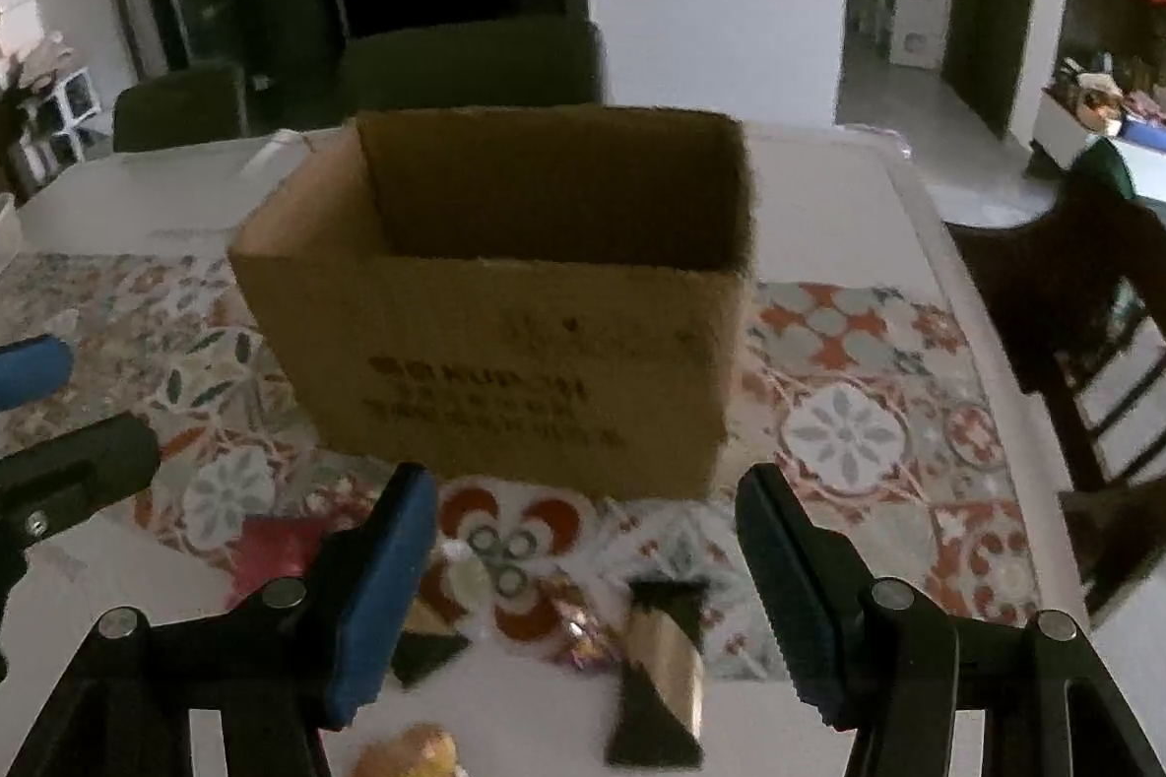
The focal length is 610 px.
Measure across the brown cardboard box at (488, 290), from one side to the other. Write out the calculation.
Actual span ≈ 20.0 cm
Edge pixels: (482, 473), (495, 110)
Apparent span = √((495 − 482)² + (473 − 110)²) = 363 px
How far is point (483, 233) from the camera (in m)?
0.38
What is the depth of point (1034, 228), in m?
0.50
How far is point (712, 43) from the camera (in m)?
1.30
